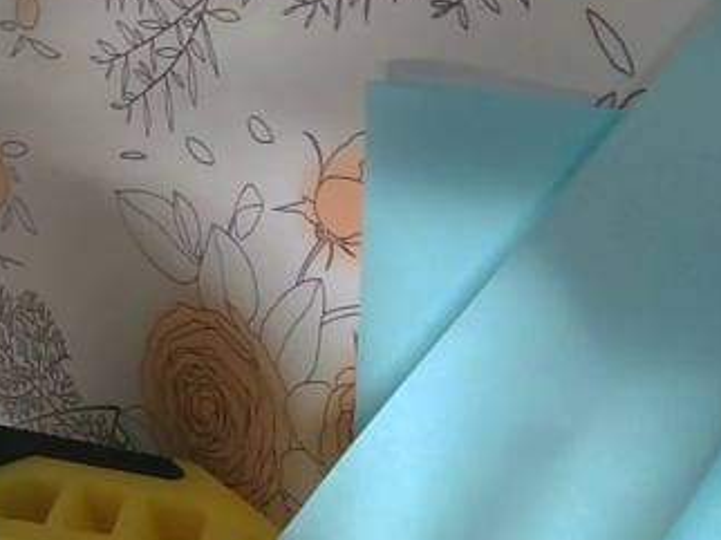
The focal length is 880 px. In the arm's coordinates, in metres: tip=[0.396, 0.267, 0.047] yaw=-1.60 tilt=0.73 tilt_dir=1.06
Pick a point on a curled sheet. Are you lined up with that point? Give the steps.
Curled sheet: at (487, 538)
Where the gripper would land if lowered straight down: (513, 434)
Error right in the image ≈ -0.005 m
Error up in the image ≈ -0.015 m
Image right, in the arm's axes = (cos(yaw), sin(yaw)) = (cos(-1.60), sin(-1.60)) = (-0.029, -1.000)
Image up, in the arm's axes = (-sin(yaw), cos(yaw)) = (1.000, -0.029)
Move = error right × image right + error up × image up = -0.005 × (-0.029, -1.000) + (-0.015) × (1.000, -0.029) = (-0.015, 0.005) m
Target = tip + move = (0.396, 0.267) + (-0.015, 0.005) = (0.381, 0.272) m
Length of the move = √((-0.015)² + 0.005²) = 0.016 m
Lined up (within 0.02 m)? 0.016 < 0.02, so yes
